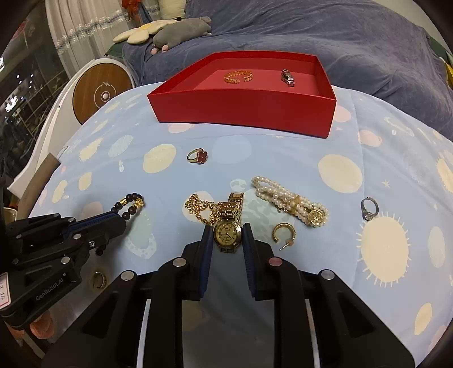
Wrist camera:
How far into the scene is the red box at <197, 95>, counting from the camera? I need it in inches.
7.3 inches
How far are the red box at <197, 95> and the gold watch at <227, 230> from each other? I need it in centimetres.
15.5 centimetres
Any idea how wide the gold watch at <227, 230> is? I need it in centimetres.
1.7 centimetres
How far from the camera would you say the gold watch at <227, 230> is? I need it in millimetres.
123 millimetres
